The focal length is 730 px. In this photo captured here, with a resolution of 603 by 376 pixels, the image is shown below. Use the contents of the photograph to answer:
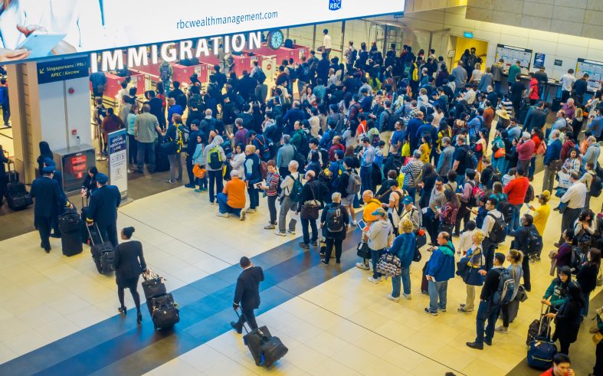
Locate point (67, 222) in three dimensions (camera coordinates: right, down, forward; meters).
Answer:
(-3.80, 0.56, 11.82)

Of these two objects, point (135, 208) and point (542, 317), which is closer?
point (542, 317)

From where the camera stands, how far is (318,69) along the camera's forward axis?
74.8ft

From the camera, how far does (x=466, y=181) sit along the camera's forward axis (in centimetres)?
1301

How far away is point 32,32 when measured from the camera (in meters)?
11.6

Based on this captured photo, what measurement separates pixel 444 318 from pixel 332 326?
1.72 m

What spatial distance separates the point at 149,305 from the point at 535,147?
936cm

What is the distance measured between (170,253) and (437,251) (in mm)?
4638

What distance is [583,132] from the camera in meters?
19.1

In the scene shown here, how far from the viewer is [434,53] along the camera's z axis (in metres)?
25.5

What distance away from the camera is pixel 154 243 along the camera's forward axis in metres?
12.7

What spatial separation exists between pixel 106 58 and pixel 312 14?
5834mm

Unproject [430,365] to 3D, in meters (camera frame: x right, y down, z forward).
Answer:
(1.72, 2.36, 9.67)

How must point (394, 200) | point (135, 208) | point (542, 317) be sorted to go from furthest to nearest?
point (135, 208)
point (394, 200)
point (542, 317)

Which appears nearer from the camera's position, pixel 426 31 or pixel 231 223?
pixel 231 223

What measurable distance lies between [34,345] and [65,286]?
1.63 metres

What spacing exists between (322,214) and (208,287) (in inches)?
92.8

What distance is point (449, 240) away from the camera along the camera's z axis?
10.5 metres

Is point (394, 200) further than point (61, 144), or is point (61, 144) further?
point (61, 144)

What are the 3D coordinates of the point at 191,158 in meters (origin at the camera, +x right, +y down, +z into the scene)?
(-2.27, -0.62, 15.10)

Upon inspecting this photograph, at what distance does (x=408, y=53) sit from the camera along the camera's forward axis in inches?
968

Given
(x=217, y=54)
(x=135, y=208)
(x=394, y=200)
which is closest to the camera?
(x=394, y=200)

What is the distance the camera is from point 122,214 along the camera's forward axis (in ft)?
45.3
